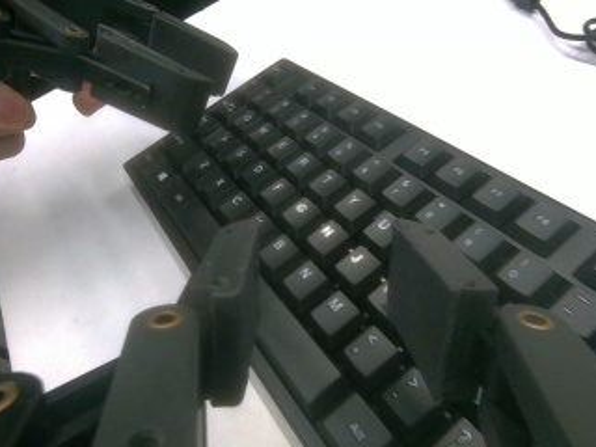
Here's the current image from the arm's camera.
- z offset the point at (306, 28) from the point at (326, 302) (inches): 7.1
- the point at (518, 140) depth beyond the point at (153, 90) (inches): 2.4
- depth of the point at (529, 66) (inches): 9.4
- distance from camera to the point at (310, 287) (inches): 6.2
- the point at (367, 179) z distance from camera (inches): 7.1
